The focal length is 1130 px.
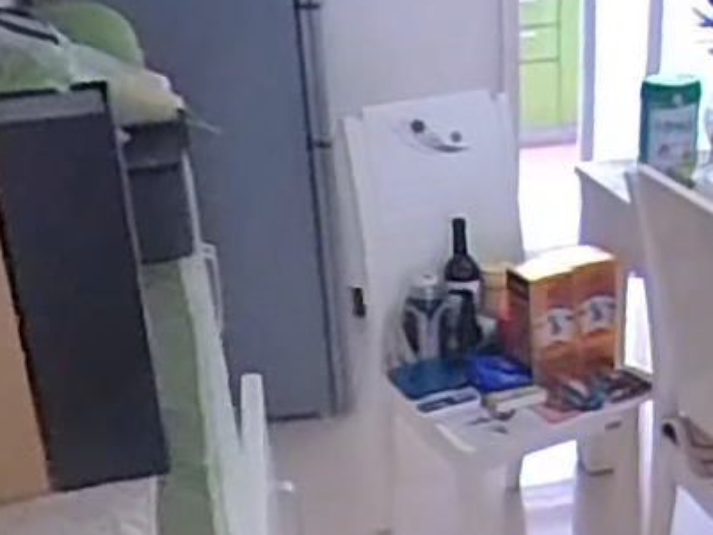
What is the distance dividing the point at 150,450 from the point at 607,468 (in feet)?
5.805

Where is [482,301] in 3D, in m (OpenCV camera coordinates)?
(0.255, 0.068, 2.260)

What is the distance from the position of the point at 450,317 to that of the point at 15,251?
53.30 inches

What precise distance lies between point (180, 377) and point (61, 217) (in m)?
0.270

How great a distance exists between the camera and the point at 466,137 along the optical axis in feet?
7.670

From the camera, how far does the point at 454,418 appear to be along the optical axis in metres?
2.108

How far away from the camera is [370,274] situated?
2742 mm

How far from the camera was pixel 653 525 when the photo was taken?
2.139 metres

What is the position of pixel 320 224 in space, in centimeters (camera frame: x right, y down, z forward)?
(-8.9, -10.8, 294.2)

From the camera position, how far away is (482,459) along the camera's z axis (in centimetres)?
205.6

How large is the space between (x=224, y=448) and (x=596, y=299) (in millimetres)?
1074

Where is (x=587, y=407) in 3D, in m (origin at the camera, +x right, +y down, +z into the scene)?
(0.436, 0.265, 2.096)

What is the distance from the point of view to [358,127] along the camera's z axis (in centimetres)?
227.1

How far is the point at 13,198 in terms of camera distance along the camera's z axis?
0.969 meters

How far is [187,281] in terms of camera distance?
1.625 m

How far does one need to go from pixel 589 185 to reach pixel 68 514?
160.6 cm

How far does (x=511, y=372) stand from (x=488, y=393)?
2.72 inches

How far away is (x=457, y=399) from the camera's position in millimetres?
2128
